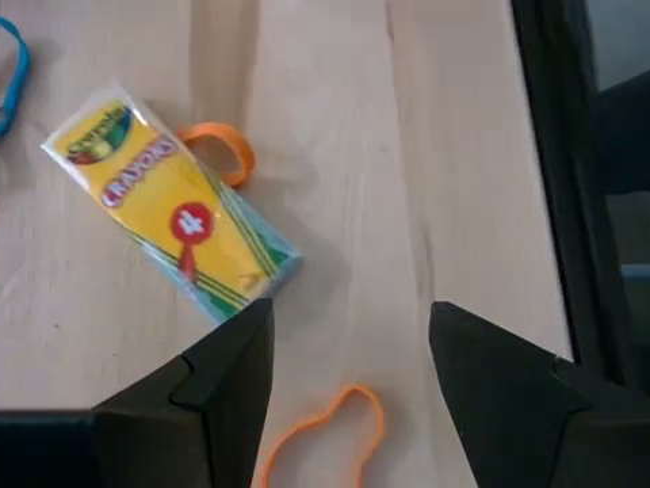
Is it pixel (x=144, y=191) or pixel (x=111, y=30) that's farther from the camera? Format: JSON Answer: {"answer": "pixel (x=111, y=30)"}
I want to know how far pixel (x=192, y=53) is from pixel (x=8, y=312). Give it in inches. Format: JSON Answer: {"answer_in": 4.9}
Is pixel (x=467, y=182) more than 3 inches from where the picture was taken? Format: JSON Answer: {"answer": true}
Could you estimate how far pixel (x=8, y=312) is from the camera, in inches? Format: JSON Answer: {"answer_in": 6.3}
